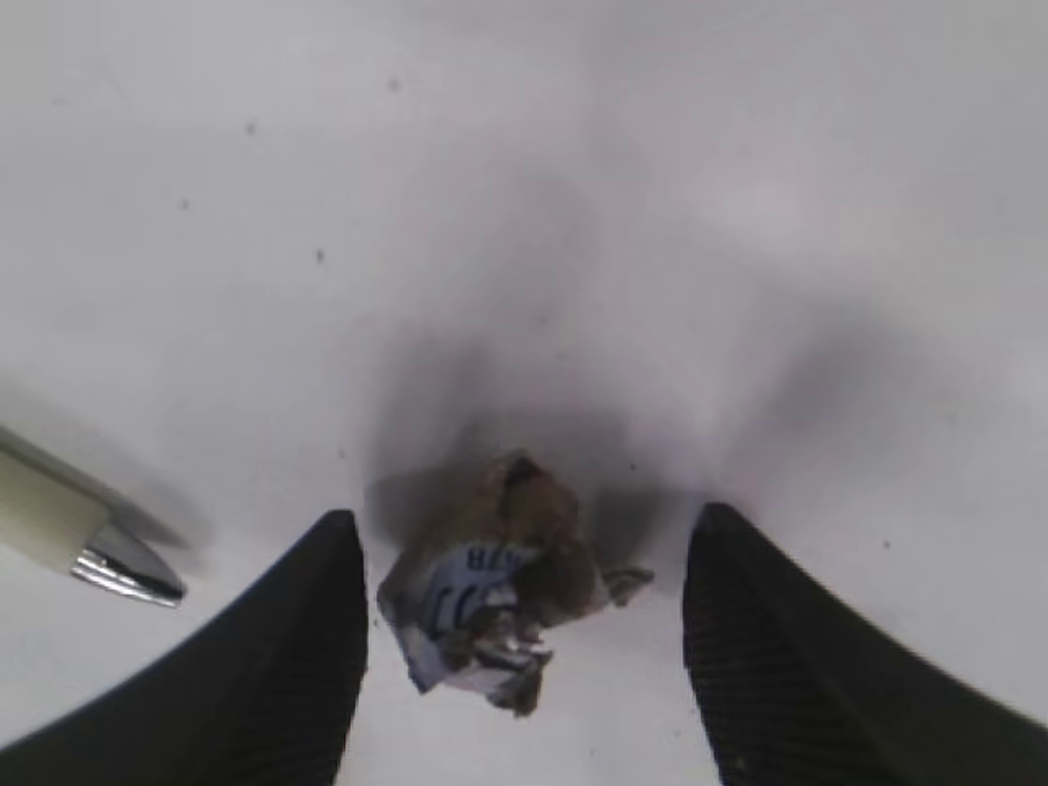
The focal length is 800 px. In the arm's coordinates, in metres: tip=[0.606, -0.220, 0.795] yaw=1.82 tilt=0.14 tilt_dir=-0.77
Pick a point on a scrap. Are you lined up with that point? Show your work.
Scrap: at (483, 598)
Spot straight below the gripper: (519, 530)
Error right in the picture ≈ -0.003 m
Error up in the picture ≈ 0.005 m (as if seen from straight overhead; perspective puts the point's pixel below the landing spot)
Picture right, in the arm's axes = (cos(yaw), sin(yaw)) = (cos(1.82), sin(1.82)) = (-0.247, 0.969)
Picture up, in the arm's axes = (-sin(yaw), cos(yaw)) = (-0.969, -0.247)
Move = error right × picture right + error up × picture up = -0.003 × (-0.247, 0.969) + 0.005 × (-0.969, -0.247) = (-0.004, -0.004) m
Goal = tip + move = (0.606, -0.220) + (-0.004, -0.004) = (0.602, -0.224) m
Distance to move = √((-0.004)² + (-0.004)²) = 0.006 m
Lined up (within 0.02 m)? 0.006 < 0.02, so yes
